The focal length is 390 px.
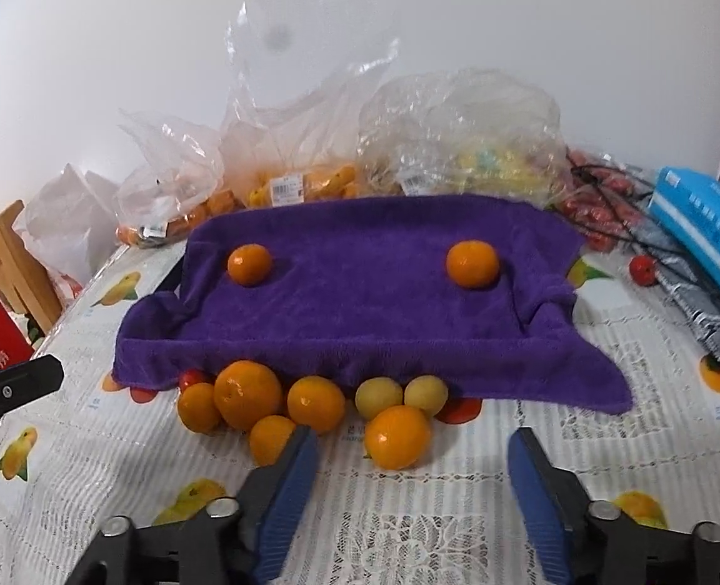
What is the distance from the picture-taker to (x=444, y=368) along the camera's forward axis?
0.699 ft

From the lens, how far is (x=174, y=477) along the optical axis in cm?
20.9

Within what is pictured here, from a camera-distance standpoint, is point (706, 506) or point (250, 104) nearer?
point (706, 506)

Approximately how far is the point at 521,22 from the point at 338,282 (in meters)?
0.41

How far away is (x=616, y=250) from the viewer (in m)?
0.30

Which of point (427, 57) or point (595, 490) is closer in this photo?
point (595, 490)

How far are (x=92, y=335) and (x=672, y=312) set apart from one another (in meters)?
0.57

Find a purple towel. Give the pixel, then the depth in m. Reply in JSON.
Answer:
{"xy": [357, 310], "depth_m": 0.295}

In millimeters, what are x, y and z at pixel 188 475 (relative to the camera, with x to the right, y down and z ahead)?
(-114, 112, 210)

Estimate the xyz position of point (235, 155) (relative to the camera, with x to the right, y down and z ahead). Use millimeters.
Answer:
(-139, -152, 392)

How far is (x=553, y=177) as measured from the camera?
29.8 centimetres

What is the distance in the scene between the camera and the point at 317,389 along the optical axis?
215 millimetres

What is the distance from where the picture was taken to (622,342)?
0.23 metres

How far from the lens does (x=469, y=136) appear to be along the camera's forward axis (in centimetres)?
32.9

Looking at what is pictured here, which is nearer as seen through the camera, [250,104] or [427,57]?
[250,104]

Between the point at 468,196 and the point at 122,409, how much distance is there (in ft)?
1.20

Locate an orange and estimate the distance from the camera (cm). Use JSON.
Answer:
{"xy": [397, 437], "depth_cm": 18.5}

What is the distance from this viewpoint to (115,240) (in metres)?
0.60

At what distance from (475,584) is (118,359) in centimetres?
31.0
